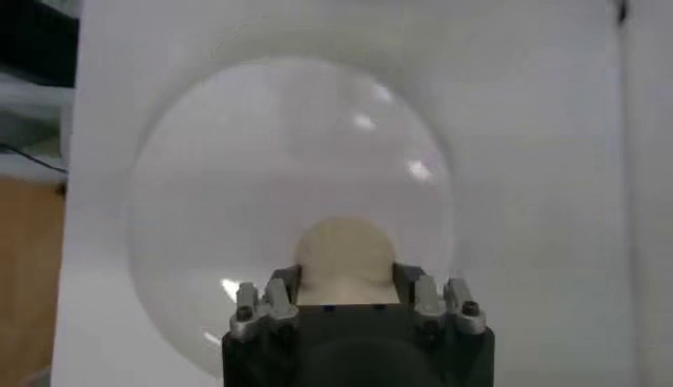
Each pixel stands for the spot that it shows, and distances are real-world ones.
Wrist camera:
Can you measure the spot at pixel column 107, row 282 to the spot at pixel column 282, row 96? Roughly is fine. Answer: approx 248 millimeters
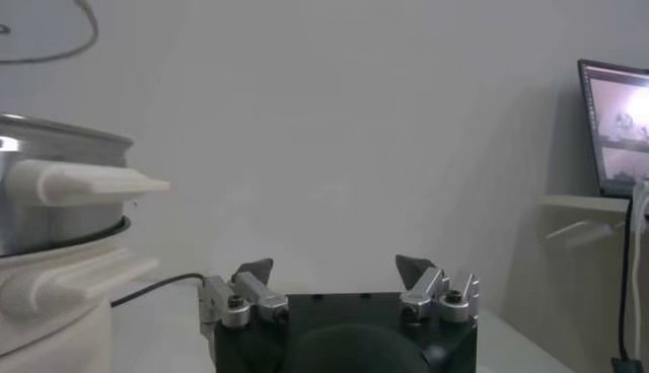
Can you measure the steamer seen at column 51, row 194 to the spot at pixel column 588, row 185? Roughly is fine. Answer: approx 804 millimeters
